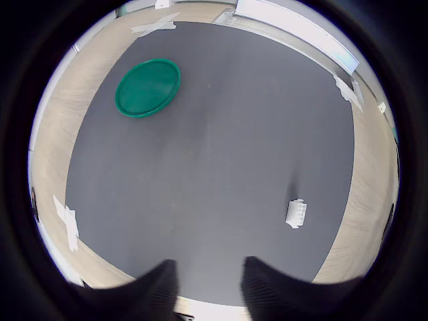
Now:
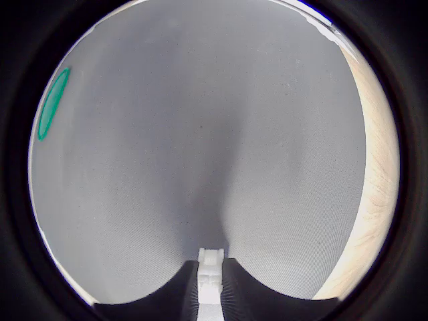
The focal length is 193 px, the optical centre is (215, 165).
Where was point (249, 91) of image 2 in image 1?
[307, 138]
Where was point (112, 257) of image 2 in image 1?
[232, 214]
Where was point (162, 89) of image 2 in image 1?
[276, 129]
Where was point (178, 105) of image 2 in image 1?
[283, 139]
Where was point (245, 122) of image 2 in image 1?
[305, 151]
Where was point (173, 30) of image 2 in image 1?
[275, 91]
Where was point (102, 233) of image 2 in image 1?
[232, 197]
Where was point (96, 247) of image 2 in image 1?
[218, 210]
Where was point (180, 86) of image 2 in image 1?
[283, 130]
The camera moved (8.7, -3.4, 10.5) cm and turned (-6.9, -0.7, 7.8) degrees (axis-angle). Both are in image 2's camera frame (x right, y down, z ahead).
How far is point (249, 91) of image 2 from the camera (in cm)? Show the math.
In image 1: (307, 138)
Lens distortion: too large to triangulate
Depth by eye ≈ 8.4 cm
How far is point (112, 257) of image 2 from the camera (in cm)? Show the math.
In image 1: (232, 214)
Lens distortion: too large to triangulate
Depth by eye ≈ 8.2 cm
